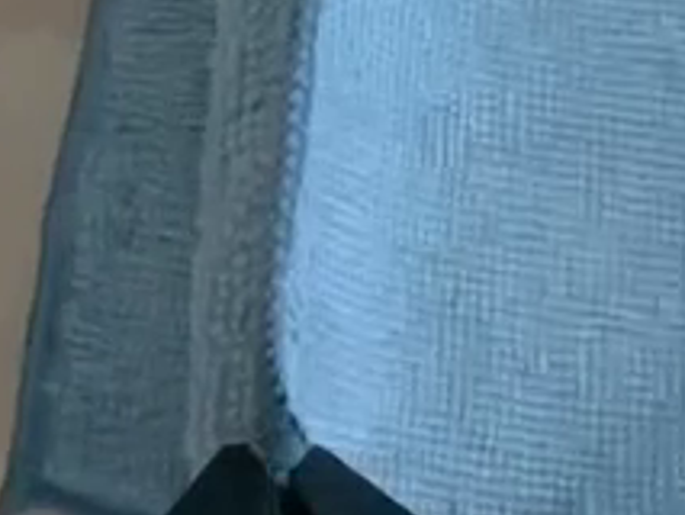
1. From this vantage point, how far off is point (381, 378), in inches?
6 in
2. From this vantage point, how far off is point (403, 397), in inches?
6 in
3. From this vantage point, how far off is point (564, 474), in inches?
6 in
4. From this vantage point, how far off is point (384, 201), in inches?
6 in
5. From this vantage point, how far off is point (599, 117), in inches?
7 in
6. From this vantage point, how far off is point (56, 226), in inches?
6 in
